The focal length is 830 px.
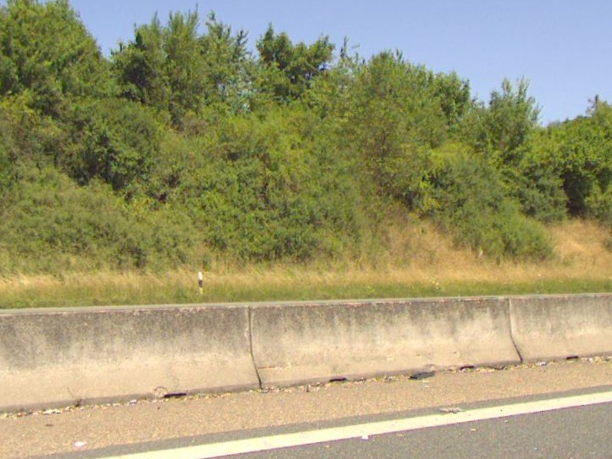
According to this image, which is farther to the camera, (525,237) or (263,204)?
(525,237)

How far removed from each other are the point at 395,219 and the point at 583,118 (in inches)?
918

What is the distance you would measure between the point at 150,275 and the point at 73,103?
10.3m

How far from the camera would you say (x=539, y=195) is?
51.5 m

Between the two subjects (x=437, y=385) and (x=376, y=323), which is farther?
(x=376, y=323)

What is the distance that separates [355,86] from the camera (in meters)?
42.8

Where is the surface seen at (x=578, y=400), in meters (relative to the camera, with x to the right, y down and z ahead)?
(2.44, 1.50, 7.93)

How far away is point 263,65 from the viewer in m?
49.1

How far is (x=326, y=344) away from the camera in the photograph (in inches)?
358

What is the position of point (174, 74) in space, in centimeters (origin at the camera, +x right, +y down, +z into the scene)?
(-650, -734, 4037)

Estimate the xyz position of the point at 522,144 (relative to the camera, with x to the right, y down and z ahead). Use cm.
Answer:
(1337, -509, 5433)

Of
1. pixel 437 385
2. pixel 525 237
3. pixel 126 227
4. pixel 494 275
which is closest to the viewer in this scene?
pixel 437 385

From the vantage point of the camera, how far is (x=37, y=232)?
28.3 metres

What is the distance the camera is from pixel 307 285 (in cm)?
3047

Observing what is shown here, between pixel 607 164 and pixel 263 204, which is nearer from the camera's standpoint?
pixel 263 204

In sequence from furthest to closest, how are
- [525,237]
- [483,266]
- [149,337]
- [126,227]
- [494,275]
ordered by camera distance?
[525,237] → [483,266] → [494,275] → [126,227] → [149,337]

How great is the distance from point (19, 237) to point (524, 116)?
33.9 meters

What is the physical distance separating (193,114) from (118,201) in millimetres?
7929

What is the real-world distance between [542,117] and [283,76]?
77.0ft

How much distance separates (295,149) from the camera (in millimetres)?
39964

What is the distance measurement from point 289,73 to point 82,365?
45.4m

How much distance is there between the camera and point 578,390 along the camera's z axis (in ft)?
27.9

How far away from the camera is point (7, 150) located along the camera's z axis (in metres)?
31.1
